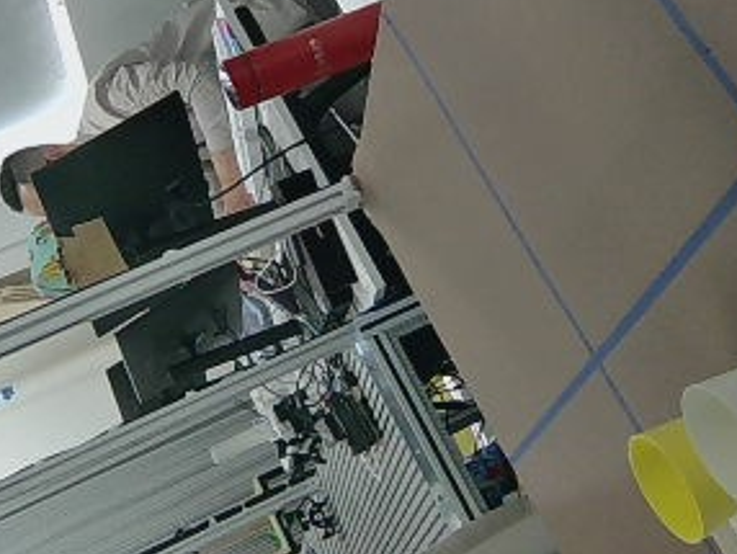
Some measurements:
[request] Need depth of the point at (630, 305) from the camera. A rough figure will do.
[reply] The point at (630, 305) sits about 946 millimetres away.
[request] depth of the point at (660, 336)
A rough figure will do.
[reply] Around 924 millimetres.
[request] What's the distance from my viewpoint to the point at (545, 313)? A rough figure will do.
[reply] About 1122 millimetres from the camera.
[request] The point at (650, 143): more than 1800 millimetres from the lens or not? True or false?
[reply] false
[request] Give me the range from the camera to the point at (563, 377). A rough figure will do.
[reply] Approximately 1152 millimetres.
